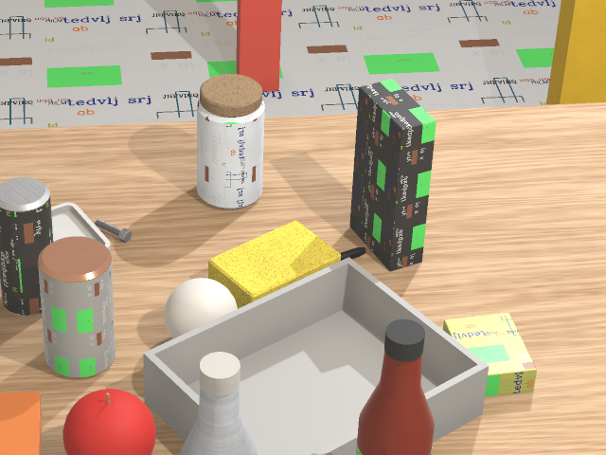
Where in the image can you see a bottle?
(398, 398)

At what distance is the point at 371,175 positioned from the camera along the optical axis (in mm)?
1674

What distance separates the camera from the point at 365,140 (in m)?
1.665

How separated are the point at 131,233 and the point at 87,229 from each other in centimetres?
4.8

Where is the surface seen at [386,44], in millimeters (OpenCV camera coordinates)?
(184, -402, 3643)

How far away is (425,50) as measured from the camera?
11.898 feet

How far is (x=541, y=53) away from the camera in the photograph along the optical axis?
11.927 feet

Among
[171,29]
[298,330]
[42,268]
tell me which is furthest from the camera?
[171,29]

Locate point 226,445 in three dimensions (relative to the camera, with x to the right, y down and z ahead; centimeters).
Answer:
(-5.7, 16.3, 124.4)

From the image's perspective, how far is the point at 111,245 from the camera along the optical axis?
5.615ft

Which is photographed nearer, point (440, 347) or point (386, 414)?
point (386, 414)

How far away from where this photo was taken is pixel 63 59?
11.616 ft

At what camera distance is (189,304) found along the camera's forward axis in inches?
60.62

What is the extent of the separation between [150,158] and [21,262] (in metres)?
0.307

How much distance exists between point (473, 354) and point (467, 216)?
301 mm

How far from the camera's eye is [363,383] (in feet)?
5.088

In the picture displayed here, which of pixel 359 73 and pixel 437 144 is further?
pixel 359 73

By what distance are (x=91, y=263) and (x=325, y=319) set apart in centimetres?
25.8

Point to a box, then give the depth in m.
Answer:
(391, 173), 1.633 m
